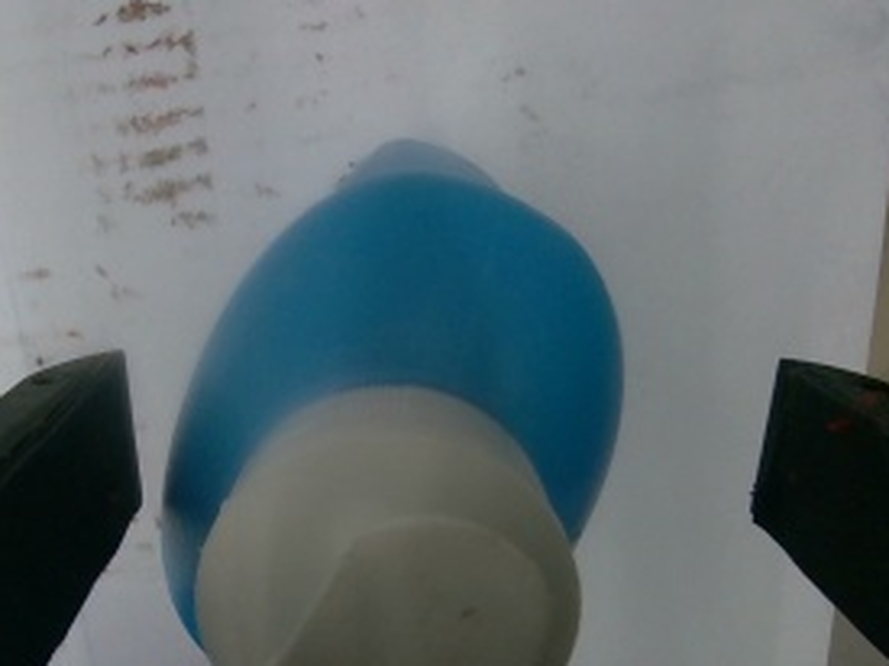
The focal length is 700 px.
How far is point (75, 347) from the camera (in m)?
0.249
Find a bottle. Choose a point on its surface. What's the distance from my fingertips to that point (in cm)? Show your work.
Where the fingertips would meet: pixel (435, 378), depth ≈ 11.2 cm
Bottle: pixel (399, 425), depth ≈ 6.2 cm
Forward = object depth - fingertip depth = 6.2 - 11.2 = -5.0 cm
Right of the fingertips ≈ -0.8 cm
Down from the fingertips ≈ 0.1 cm
Total distance = sqrt(forward^2 + right^2 + down^2) = sqrt((-5.0)^2 + (-0.8)^2 + 0.1^2) = 5.1 cm
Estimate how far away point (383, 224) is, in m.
0.081
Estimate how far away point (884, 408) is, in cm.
7.7
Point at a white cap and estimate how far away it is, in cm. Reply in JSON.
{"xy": [389, 590], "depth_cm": 5.0}
